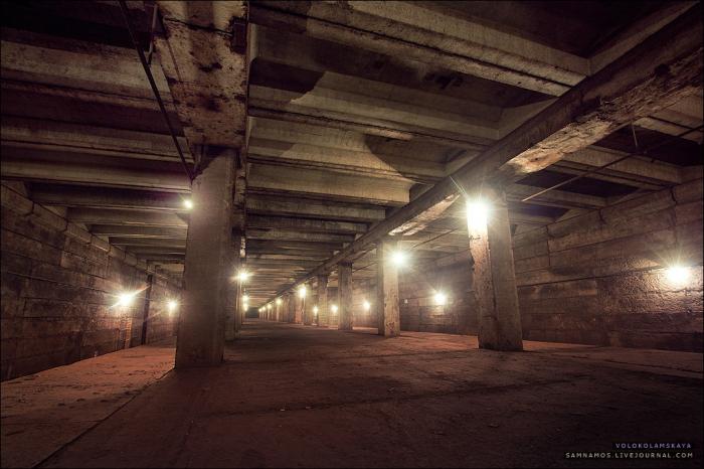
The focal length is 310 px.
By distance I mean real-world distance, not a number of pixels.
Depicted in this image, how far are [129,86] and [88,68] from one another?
466mm

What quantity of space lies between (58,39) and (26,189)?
4300 mm

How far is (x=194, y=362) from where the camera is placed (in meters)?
4.33

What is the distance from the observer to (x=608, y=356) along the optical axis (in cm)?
556

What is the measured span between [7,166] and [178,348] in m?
5.05

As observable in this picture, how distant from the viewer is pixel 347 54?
4449 mm

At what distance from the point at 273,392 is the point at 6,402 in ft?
8.47

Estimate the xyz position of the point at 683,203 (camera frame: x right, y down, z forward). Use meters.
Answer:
(7.78, -0.72, 7.21)

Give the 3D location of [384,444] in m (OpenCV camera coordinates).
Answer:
(0.19, 1.20, 1.76)

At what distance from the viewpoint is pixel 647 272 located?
305 inches

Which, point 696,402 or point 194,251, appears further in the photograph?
point 194,251

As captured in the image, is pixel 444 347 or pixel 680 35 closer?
pixel 680 35

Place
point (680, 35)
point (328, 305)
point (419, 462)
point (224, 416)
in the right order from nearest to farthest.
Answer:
point (419, 462), point (224, 416), point (680, 35), point (328, 305)

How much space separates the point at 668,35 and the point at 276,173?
7022 millimetres

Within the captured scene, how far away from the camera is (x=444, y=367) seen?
4203mm

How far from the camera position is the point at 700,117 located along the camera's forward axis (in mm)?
5109

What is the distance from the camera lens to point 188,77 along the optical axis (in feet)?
12.1

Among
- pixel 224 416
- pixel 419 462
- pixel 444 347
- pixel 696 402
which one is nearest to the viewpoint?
pixel 419 462

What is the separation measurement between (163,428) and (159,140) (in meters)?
5.03

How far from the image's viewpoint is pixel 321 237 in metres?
12.5

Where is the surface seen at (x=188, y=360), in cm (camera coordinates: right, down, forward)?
(-229, 177, 431)

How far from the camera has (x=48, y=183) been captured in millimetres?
6469

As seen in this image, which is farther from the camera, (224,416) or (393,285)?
(393,285)
